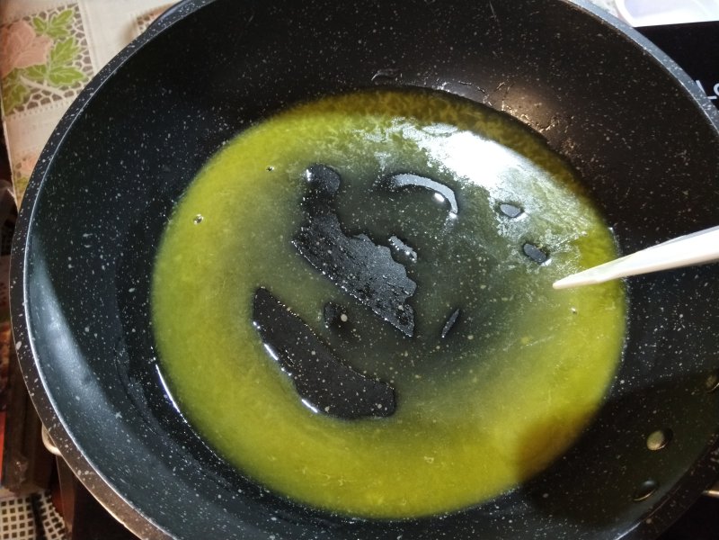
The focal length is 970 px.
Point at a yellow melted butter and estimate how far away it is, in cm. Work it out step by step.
Position in the image: (461, 264)
Edges: (155, 278), (623, 332)
Apparent span = sqrt((623 - 155)^2 + (332 - 278)^2) = 471 px
Physical span ≈ 19.0 cm
Depth = focal length * physical span / apparent span = 970 * 19.0 / 471 = 39.1 cm
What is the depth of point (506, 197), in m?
0.413
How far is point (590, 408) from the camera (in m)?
0.378
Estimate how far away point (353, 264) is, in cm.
39.9
